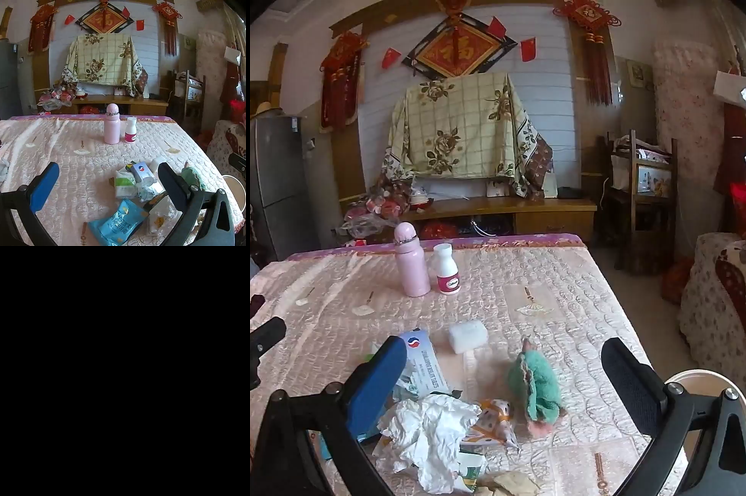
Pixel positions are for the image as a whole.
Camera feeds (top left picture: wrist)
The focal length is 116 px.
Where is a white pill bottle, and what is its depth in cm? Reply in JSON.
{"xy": [131, 130], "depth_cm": 48.0}
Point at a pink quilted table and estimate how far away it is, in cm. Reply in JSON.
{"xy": [79, 170], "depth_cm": 35.8}
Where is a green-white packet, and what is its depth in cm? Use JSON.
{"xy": [124, 184], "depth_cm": 25.8}
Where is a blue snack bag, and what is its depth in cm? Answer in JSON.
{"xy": [119, 223], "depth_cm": 18.5}
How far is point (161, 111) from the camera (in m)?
1.472
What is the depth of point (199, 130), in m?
1.304
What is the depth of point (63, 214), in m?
0.213
